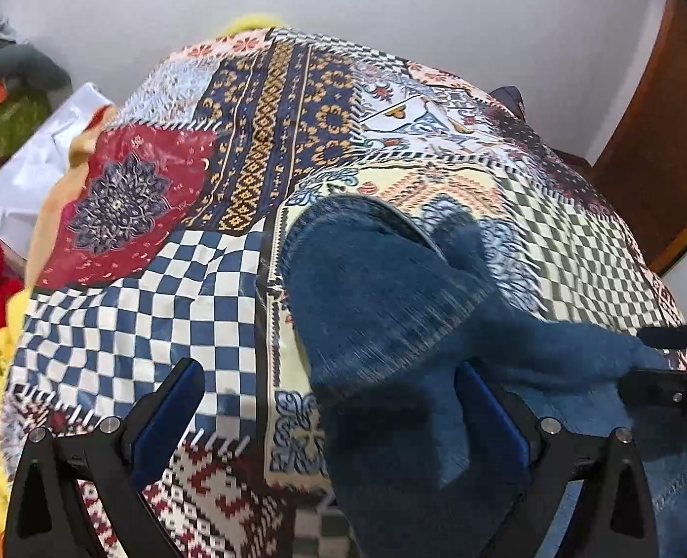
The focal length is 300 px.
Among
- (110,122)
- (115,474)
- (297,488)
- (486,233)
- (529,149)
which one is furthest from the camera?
(529,149)

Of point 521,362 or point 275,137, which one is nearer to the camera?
point 521,362

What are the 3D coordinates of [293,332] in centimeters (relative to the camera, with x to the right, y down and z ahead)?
(-2.8, 3.0, 16.7)

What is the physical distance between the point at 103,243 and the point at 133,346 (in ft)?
0.441

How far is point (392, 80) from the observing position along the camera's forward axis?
1.193ft

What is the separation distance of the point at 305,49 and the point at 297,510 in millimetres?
499

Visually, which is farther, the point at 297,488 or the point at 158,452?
the point at 297,488

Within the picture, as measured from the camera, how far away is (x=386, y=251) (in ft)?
0.379

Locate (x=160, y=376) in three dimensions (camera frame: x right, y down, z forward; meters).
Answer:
(-0.113, 0.061, 0.156)

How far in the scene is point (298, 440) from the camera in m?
0.149

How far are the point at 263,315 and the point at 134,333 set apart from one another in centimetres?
8.8

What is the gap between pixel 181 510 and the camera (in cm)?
12.7

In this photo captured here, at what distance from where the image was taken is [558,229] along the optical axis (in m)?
0.224

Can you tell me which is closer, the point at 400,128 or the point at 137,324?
the point at 137,324

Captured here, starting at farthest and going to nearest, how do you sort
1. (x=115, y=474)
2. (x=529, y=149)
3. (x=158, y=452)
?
1. (x=529, y=149)
2. (x=158, y=452)
3. (x=115, y=474)

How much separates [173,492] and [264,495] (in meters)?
0.063

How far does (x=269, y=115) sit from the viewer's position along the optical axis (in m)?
0.286

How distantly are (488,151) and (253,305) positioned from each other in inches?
10.16

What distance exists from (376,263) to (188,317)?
12.0cm

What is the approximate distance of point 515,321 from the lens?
94 millimetres

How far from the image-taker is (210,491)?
137 millimetres

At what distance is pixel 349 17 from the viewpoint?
2.697 feet

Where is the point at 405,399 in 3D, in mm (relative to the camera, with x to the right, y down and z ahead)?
(22, 42, 97)
